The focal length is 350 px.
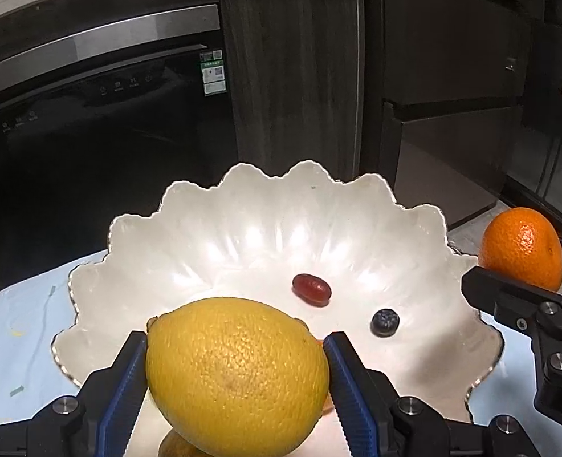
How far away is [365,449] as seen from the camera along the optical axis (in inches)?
2.67

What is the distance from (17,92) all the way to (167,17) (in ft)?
0.936

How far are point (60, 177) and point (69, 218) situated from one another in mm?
91

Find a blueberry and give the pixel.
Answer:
(386, 322)

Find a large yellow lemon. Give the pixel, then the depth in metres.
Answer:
(238, 376), 0.082 metres

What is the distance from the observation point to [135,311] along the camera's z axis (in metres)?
0.241

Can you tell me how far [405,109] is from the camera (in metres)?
0.746

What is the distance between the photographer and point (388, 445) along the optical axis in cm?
6.3

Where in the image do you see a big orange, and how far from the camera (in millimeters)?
(523, 245), 119 millimeters

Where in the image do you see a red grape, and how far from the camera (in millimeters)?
[310,287], 266 millimeters

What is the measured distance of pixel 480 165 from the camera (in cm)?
100.3

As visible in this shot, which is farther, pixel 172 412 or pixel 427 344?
pixel 427 344

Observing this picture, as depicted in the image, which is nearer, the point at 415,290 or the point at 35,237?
the point at 415,290

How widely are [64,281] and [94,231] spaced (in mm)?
389

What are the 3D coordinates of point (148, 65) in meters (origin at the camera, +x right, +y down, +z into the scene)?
(-0.221, -0.287, 0.529)

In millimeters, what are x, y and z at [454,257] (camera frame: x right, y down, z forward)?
(128, 19, 234)

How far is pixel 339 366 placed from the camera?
0.308 feet

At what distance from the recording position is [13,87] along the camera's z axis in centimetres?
42.0

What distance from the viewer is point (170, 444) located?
12.5 centimetres

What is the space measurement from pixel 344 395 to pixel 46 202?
26.16 inches

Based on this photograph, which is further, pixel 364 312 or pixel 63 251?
pixel 63 251

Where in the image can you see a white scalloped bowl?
[269,225]
